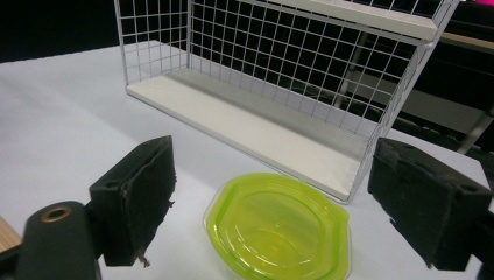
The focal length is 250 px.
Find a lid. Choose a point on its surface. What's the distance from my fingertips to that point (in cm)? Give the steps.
Where the fingertips would meet: at (266, 154), depth ≈ 11.2 cm
Lid: at (276, 226), depth ≈ 18.9 cm
Ahead = object depth - fingertip depth = 18.9 - 11.2 = 7.7 cm
Right of the fingertips ≈ 1.4 cm
Down from the fingertips ≈ 5.9 cm
Total distance = sqrt(ahead^2 + right^2 + down^2) = sqrt(7.7^2 + 1.4^2 + 5.9^2) = 9.8 cm
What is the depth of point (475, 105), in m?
1.330
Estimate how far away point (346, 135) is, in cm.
41.2
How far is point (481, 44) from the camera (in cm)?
92.9
